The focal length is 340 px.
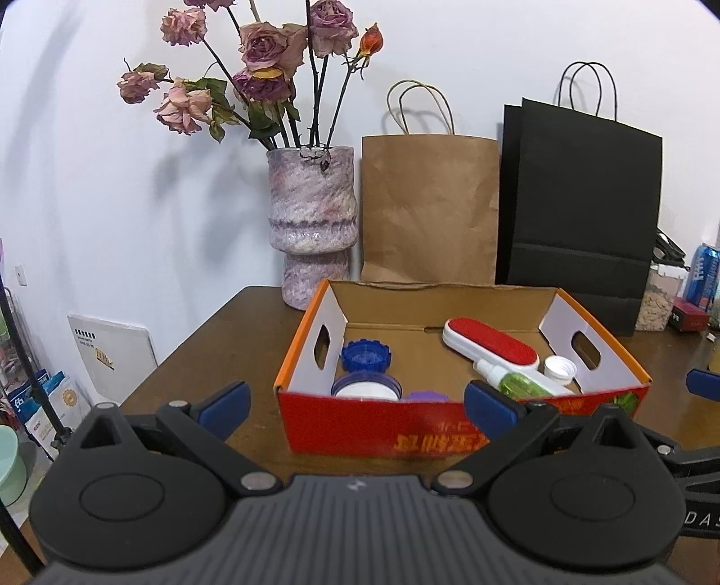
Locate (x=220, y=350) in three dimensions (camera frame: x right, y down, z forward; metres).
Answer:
(-0.176, 0.064, 0.401)

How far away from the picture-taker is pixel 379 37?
0.811 feet

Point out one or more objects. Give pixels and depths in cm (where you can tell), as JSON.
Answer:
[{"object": "brown table", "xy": [216, 360], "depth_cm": 37.9}, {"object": "white-topped jar", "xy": [366, 388]}, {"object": "black paper bag", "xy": [581, 216], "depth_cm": 37.8}, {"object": "green bottle", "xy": [518, 383], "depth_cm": 29.2}, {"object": "white cap", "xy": [560, 368], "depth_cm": 32.9}, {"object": "blue lid", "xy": [366, 353], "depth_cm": 36.1}]

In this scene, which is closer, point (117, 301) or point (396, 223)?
point (396, 223)

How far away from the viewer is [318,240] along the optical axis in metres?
0.44

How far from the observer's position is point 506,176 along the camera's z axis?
43.6 centimetres

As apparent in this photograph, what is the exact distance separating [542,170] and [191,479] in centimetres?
46.7

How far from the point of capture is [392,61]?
43.0 centimetres

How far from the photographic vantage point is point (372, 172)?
18.78 inches

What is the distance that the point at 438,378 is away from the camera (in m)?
0.35

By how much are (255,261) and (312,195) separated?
0.798 ft

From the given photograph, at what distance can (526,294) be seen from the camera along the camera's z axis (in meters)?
0.41

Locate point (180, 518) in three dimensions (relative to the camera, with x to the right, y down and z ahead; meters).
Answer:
(-0.031, 0.038, 0.043)

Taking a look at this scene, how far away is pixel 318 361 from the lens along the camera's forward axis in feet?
1.04

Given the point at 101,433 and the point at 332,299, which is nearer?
the point at 101,433

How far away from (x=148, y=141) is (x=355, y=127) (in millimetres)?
441

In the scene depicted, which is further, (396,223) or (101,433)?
(396,223)

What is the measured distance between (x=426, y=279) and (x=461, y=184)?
14.8cm
